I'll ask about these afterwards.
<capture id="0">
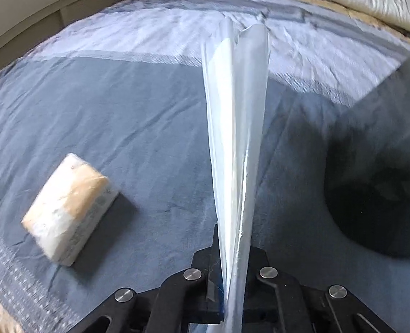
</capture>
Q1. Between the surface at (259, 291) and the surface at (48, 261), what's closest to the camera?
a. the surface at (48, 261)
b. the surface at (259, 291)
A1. b

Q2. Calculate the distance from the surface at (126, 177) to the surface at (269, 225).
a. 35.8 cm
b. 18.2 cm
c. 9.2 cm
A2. c

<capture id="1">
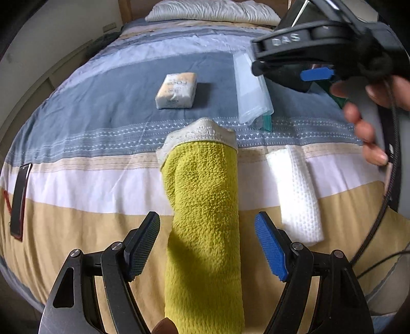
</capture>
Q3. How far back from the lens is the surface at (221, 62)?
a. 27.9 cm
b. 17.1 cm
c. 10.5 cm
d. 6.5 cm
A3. a

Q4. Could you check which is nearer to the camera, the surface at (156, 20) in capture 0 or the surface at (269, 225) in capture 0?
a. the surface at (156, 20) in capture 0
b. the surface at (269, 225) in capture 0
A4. b

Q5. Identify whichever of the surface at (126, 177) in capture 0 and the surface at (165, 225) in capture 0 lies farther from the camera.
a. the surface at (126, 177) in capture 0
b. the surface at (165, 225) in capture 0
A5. a

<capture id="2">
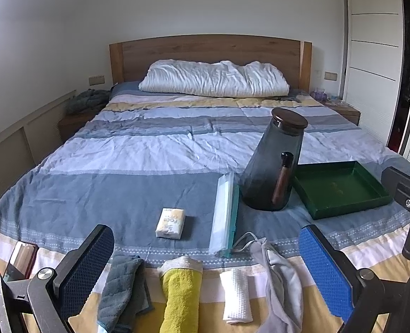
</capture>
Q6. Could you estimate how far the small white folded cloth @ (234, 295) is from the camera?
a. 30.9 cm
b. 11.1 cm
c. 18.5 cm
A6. a

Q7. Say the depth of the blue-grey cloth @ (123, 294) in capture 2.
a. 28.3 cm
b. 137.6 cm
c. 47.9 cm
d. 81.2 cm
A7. a

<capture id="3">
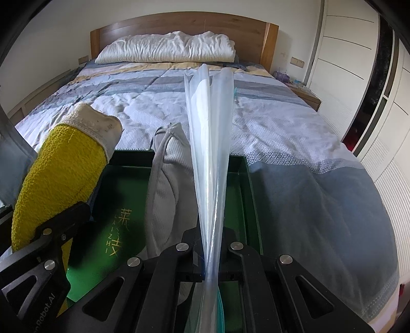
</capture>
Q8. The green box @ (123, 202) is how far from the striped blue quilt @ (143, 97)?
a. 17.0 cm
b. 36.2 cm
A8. b

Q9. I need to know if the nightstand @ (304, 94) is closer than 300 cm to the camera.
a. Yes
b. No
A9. a

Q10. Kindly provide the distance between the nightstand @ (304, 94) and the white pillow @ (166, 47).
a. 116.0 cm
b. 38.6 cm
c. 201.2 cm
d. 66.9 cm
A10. a

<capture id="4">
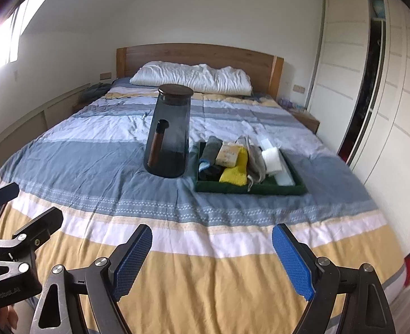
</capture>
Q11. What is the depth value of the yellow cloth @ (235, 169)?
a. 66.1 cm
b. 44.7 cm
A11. b

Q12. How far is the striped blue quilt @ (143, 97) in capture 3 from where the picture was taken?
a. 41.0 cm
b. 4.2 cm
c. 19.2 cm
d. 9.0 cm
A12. a

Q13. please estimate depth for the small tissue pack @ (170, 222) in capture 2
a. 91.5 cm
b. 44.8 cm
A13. b

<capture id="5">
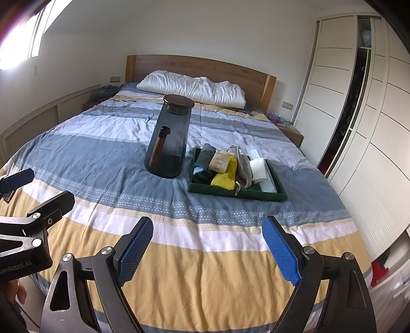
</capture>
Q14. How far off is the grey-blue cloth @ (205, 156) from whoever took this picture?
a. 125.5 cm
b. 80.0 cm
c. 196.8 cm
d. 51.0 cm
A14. d

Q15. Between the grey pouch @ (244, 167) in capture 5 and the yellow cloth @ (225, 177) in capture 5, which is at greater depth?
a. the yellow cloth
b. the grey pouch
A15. b

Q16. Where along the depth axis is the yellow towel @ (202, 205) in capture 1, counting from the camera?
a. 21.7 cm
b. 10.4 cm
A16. b

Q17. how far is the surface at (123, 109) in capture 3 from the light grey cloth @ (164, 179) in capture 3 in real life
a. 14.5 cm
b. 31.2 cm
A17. b

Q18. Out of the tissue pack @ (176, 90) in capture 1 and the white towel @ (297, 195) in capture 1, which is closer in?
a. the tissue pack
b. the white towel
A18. b

